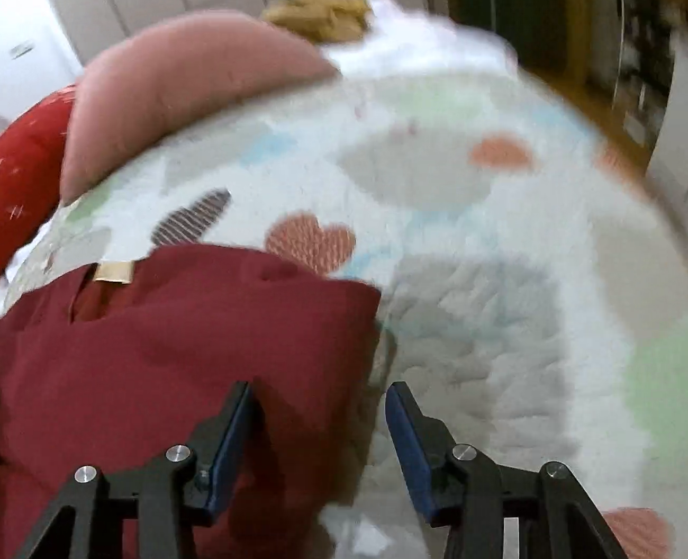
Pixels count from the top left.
Comparing point (389, 472) and point (232, 209), the more distant object is point (232, 209).
Along the camera's viewing axis, point (207, 534) is 0.086 m out.
The scene depth at point (259, 290) is 0.151 m.
Depth-wise, of point (70, 183) and point (434, 170), the nearer is point (434, 170).
The depth of point (307, 338) is 0.130 m.
The real-world distance between point (307, 338) and point (207, 534) is approximately 0.090 m.
distance from point (259, 290) to point (389, 472) is roughly 0.102 m
